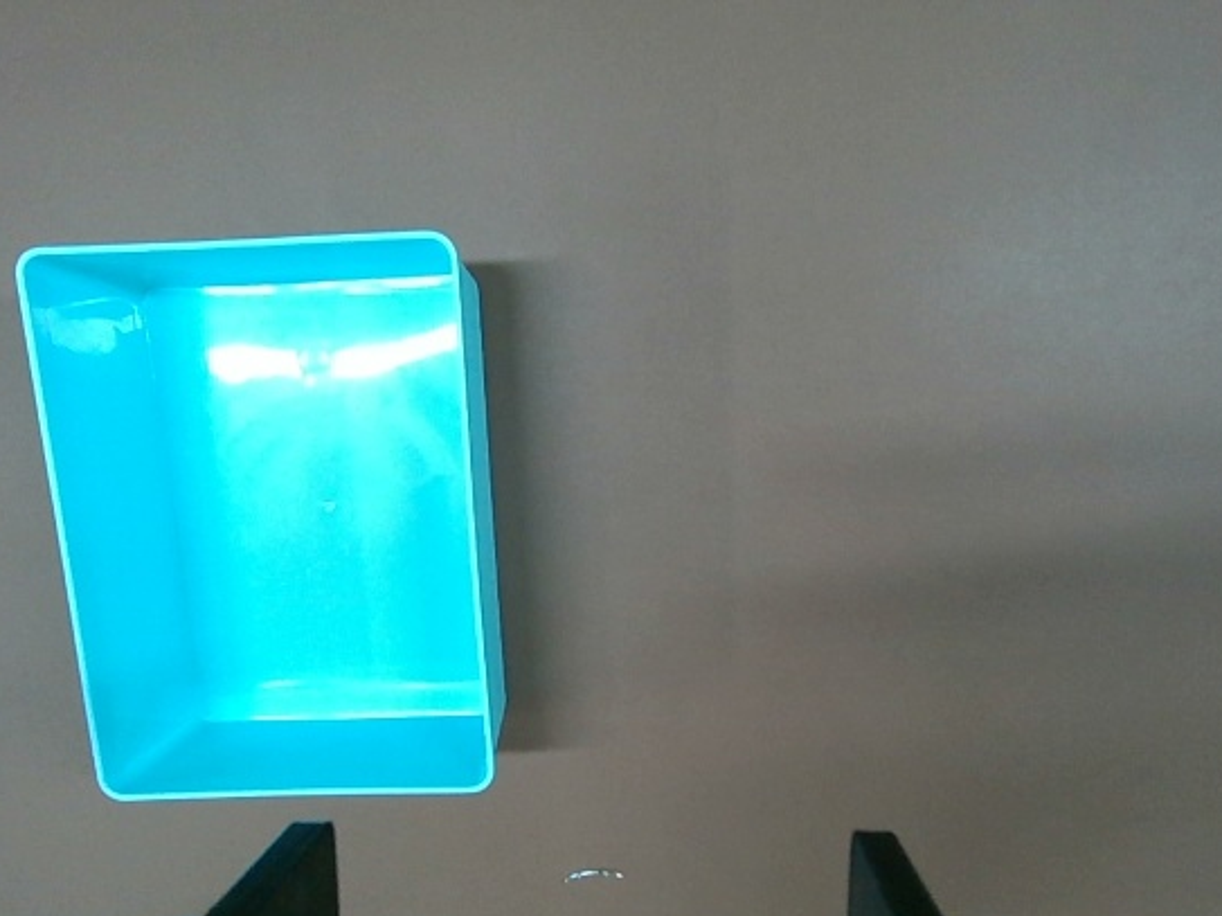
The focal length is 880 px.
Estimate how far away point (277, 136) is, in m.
0.55
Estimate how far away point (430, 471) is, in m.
0.59
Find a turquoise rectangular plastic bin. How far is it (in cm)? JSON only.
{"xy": [264, 406], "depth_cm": 58.0}
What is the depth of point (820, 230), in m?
0.56
